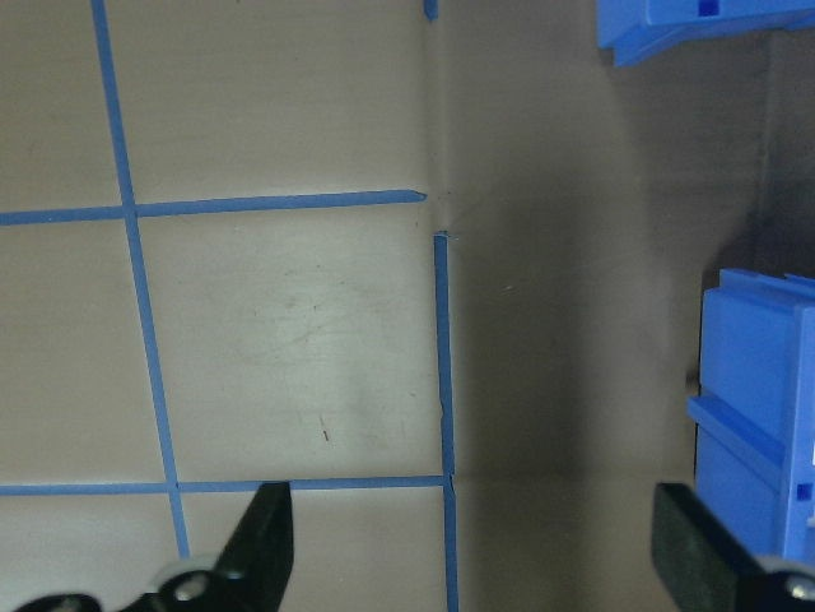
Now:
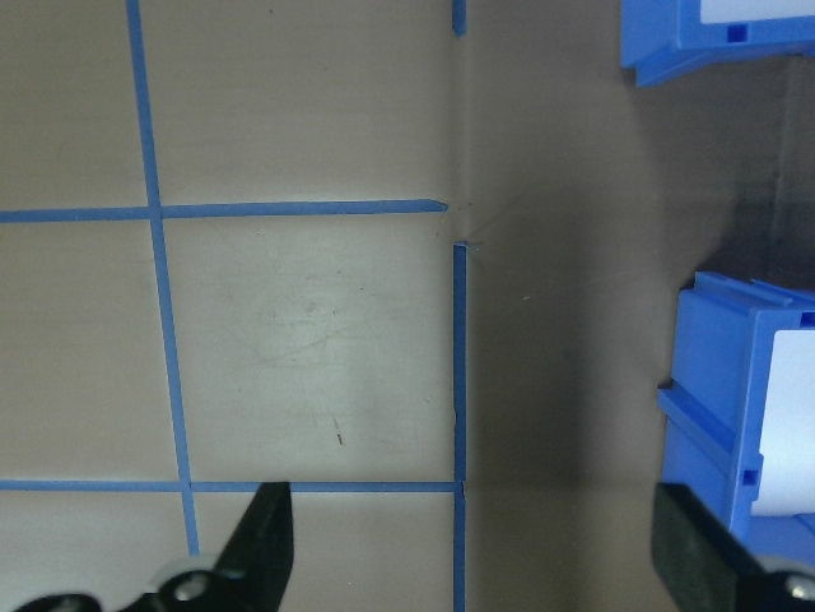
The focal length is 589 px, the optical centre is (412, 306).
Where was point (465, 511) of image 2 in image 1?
[455, 505]
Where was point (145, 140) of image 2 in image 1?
[116, 138]
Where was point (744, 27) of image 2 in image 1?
[715, 1]
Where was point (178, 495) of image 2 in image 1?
[166, 496]
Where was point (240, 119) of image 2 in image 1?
[211, 113]
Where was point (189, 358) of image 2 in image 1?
[170, 358]
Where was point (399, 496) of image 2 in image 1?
[388, 491]
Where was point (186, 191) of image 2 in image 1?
[160, 189]
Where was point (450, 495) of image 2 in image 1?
[439, 489]
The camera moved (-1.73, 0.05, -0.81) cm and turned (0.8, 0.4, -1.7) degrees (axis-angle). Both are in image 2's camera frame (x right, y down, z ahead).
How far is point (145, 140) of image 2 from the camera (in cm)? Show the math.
Match in image 1: (116, 138)
Lens distortion: small
Corrected for the turn = (116, 138) rotated by (-0.8, -0.4, 1.7) degrees = (117, 138)
Parallax in x = 117 - 145 = -28 px
Pixels from centre = 117 - 412 = -295 px
Depth = (focal length × move right - pixels from centre × move ahead) / parallax = (589 × (-1.73) - (-295) × (-0.81)) / (-28) = (-1018.97 - 238.95) / (-28) = -1257.92 / (-28) = 44.9 cm
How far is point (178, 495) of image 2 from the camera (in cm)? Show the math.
Match in image 1: (166, 496)
Lens distortion: small
Corrected for the turn = (166, 496) rotated by (-0.8, -0.4, 1.7) degrees = (154, 498)
Parallax in x = 154 - 178 = -24 px
Pixels from centre = 154 - 412 = -258 px
Depth = (focal length × move right - pixels from centre × move ahead) / parallax = (589 × (-1.73) - (-258) × (-0.81)) / (-24) = (-1018.97 - 208.98) / (-24) = -1227.95 / (-24) = 51.2 cm
